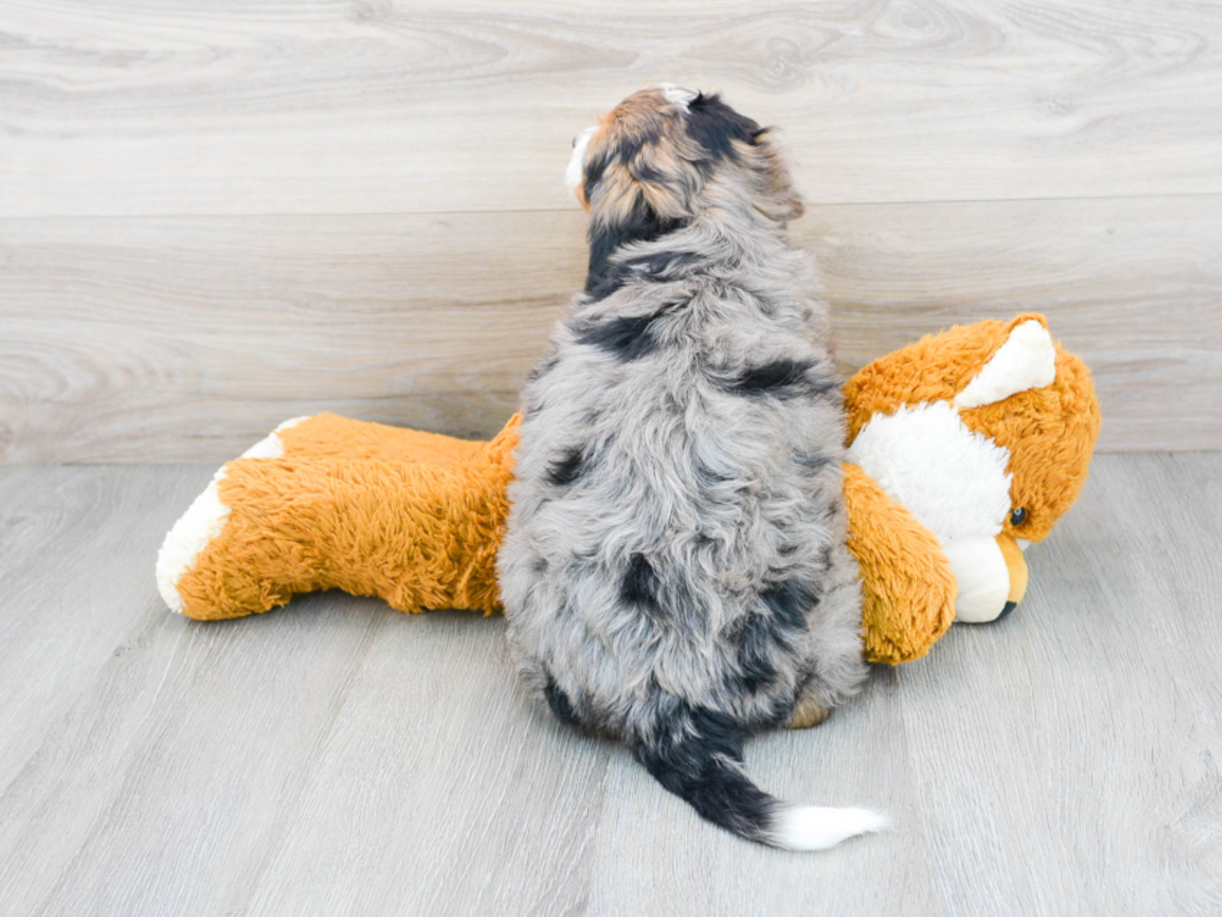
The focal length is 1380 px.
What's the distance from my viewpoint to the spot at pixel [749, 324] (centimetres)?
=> 72.2 cm
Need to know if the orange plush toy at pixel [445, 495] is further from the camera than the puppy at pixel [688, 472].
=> yes
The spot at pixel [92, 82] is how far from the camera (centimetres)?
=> 91.1 cm
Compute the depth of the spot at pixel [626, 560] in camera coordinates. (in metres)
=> 0.685 m
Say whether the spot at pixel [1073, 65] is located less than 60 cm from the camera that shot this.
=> no
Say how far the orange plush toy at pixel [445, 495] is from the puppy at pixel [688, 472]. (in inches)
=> 7.5 in
